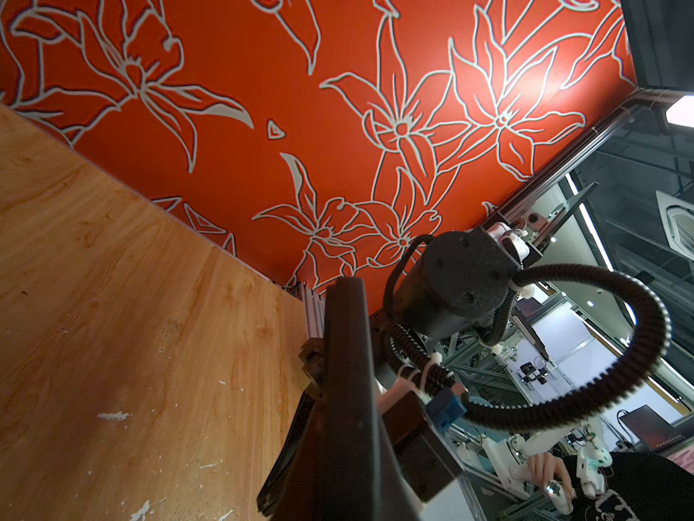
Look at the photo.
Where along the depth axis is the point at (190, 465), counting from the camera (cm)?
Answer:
33 centimetres from the camera.
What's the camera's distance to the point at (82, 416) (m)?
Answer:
0.28 metres from the camera.
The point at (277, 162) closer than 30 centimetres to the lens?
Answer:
nope
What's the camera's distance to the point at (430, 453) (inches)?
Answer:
5 inches, roughly.
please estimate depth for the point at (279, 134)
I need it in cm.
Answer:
Roughly 62 centimetres from the viewpoint.
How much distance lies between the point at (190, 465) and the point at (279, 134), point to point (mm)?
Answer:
About 549 millimetres apart.
